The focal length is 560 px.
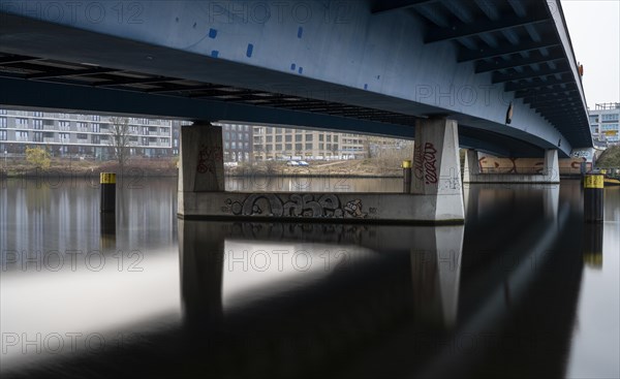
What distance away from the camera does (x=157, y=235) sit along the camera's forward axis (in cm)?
2284

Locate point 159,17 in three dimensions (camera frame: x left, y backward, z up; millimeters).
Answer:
(2697, -9992, 3095)

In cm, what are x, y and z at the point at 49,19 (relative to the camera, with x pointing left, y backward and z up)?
(385, -821, 251)

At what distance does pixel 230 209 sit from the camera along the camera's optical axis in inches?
1116

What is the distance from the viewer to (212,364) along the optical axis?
7.82m

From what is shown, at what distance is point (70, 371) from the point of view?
25.0ft

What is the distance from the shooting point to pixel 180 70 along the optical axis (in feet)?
43.1

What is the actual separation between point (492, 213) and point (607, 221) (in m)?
7.14

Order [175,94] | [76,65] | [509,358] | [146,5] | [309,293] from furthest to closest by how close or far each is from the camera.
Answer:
[175,94]
[76,65]
[309,293]
[146,5]
[509,358]

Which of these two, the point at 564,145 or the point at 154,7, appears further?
the point at 564,145

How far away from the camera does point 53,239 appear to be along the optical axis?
22031mm

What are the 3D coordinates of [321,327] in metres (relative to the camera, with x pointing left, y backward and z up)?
(-0.21, -9.74, -2.42)

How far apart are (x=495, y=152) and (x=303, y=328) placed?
74582 mm

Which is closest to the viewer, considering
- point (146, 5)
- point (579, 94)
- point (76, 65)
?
point (146, 5)

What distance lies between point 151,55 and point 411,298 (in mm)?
7369

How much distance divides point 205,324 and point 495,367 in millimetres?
4890

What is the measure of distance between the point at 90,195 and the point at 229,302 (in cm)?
4481

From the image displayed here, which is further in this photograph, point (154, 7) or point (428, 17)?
point (428, 17)

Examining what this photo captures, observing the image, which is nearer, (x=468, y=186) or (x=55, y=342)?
(x=55, y=342)

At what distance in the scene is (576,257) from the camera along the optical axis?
58.5ft

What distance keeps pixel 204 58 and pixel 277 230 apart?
1369 centimetres

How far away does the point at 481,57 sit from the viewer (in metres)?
21.0

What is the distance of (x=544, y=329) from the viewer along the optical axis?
9.59 meters
